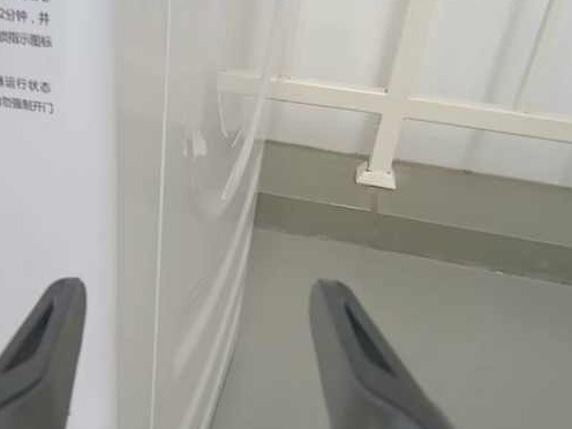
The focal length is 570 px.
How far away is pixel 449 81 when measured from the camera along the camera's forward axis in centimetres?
103.9

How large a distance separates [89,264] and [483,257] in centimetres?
96.4

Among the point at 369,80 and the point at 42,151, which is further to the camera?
the point at 369,80

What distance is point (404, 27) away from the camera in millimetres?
943

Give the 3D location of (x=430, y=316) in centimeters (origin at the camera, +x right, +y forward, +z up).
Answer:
(21.1, 90.3, -15.4)

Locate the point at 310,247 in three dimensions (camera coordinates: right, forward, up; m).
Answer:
(0.038, 0.999, -0.058)

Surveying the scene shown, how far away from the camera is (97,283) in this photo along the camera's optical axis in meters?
0.188

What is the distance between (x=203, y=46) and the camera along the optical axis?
0.248 m

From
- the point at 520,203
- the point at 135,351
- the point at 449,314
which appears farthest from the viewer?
the point at 520,203

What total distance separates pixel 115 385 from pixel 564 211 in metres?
1.090

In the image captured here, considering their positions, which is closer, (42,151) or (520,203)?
(42,151)

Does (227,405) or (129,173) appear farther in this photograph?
(227,405)

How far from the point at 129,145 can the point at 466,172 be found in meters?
1.105

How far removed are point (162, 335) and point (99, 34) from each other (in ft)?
0.543

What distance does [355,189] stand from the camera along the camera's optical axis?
1065 millimetres

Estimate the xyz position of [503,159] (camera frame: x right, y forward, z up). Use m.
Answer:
(0.410, 1.177, 0.105)

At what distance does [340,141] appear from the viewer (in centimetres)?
112.1

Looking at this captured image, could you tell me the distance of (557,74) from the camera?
1.020 meters

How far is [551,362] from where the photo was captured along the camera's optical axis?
2.797 feet

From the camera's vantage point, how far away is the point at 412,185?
3.707 ft

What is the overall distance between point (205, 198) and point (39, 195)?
0.155m

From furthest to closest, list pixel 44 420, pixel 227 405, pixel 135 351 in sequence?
pixel 227 405 > pixel 135 351 > pixel 44 420

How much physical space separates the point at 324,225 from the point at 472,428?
1.404 ft
